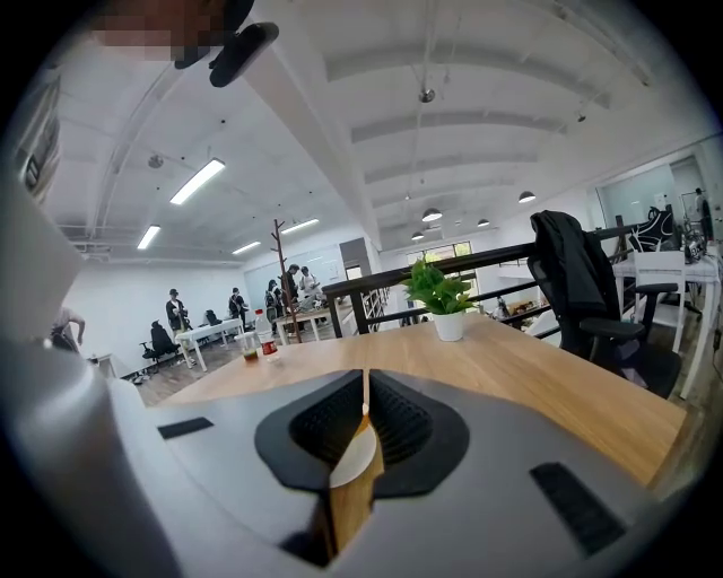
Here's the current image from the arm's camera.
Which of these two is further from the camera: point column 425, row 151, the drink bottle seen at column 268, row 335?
Point column 425, row 151 sits farther back.
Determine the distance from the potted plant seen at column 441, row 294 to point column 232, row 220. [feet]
Roughly 19.9 feet.
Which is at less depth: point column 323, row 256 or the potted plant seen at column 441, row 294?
That would be the potted plant seen at column 441, row 294.
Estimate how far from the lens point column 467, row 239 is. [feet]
Estimated at 19.9 feet.
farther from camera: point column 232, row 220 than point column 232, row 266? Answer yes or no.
No.
